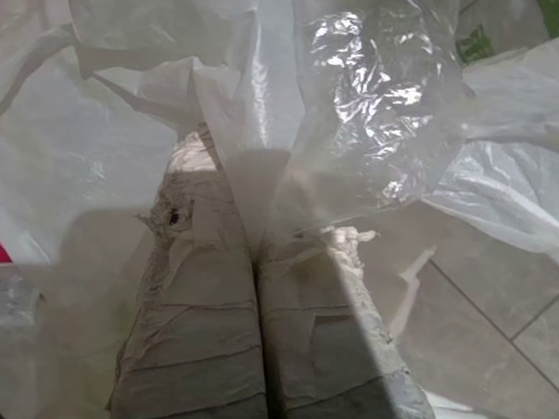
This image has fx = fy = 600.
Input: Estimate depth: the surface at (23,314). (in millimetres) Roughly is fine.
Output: 692mm
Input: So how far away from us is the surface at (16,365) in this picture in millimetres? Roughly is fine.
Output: 695mm
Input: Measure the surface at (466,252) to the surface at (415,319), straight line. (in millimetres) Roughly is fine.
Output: 115mm
